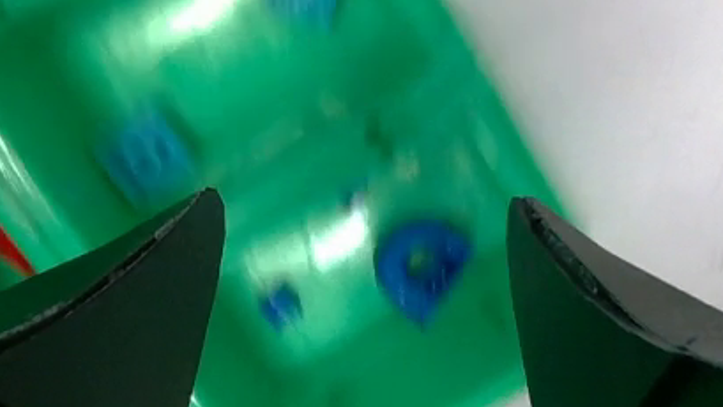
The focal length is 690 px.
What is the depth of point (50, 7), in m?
0.282
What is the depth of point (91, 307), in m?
0.086
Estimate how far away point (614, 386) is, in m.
0.080
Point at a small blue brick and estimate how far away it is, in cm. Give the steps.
Location: (147, 160)
Edge pixels: (122, 130), (171, 190)
Span in the image = sqrt((171 - 122)**2 + (190 - 130)**2) = 77 px
True span ~ 3.4 cm
Distance = focal length * true span / span in the image = 690 * 3.4 / 77 = 30.5 cm
